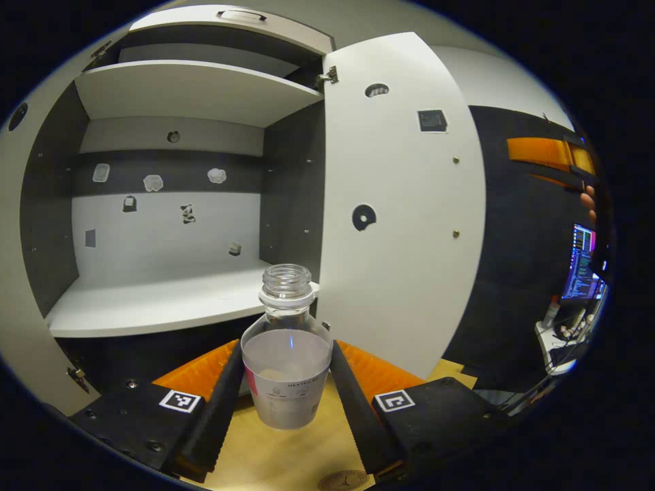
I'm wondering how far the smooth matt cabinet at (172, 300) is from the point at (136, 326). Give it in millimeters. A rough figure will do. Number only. 94
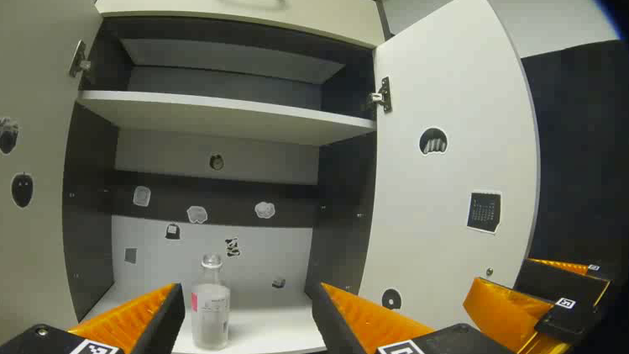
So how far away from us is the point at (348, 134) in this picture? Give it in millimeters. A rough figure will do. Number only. 490
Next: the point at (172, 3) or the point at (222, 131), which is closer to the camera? point at (172, 3)
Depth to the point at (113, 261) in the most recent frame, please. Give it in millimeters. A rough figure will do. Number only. 474
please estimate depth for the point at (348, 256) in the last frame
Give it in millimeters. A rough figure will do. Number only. 469
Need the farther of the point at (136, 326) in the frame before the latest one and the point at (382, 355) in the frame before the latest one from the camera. point at (382, 355) in the frame before the latest one
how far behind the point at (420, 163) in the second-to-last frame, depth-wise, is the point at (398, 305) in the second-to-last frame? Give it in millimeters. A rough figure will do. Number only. 37
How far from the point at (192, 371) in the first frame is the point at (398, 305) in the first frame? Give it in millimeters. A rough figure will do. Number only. 252
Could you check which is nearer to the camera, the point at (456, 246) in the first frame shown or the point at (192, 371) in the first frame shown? point at (192, 371) in the first frame shown
